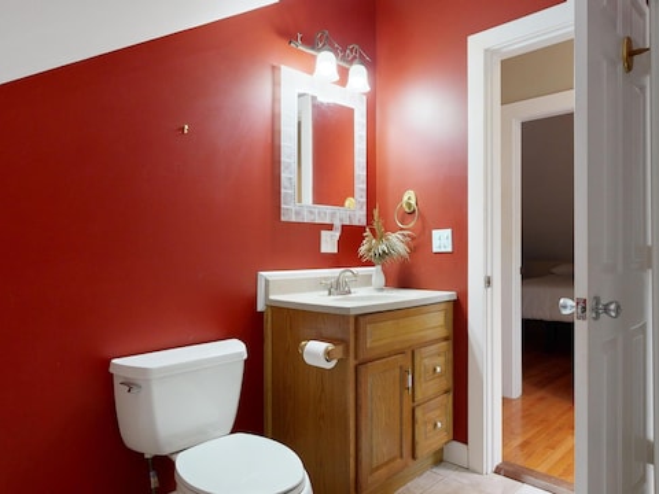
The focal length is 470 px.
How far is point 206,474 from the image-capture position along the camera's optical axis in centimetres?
138

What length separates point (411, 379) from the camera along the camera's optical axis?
200cm

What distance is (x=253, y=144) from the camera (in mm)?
2144

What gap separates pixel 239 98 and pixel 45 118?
2.47 ft

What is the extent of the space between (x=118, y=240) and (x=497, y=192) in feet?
5.41

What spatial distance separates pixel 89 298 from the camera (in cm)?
171

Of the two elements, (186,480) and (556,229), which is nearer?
(186,480)

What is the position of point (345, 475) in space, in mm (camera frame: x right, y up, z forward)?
(64, -869, 1771)

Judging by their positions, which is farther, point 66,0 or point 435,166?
point 435,166

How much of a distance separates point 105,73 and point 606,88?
65.2 inches

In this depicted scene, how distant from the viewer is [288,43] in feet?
7.43

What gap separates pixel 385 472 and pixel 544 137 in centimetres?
401

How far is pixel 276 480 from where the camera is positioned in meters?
1.33

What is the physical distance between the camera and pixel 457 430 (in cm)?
223

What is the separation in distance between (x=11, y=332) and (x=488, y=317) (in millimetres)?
1845

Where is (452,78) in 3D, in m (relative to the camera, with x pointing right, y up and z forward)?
(0.62, 0.84, 2.28)

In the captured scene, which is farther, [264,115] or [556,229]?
[556,229]

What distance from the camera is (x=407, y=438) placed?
6.52ft

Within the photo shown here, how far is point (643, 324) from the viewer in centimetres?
147

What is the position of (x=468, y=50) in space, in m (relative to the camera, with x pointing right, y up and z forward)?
(0.68, 0.95, 2.20)

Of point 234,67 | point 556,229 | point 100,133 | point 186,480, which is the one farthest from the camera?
point 556,229

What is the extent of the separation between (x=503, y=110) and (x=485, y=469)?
2.21 m

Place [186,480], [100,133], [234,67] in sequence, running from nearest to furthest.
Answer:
[186,480] < [100,133] < [234,67]
